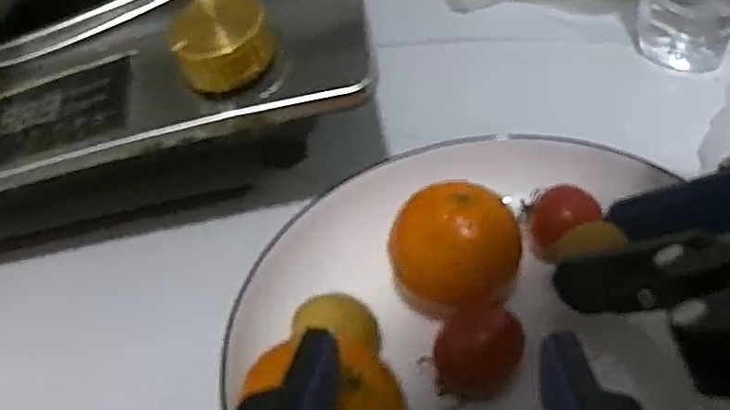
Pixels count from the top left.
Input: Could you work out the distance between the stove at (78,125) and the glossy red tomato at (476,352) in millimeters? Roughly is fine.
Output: around 181 millimeters
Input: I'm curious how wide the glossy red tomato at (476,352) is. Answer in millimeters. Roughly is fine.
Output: around 26 millimeters
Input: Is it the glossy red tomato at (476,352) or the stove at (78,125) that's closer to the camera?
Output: the glossy red tomato
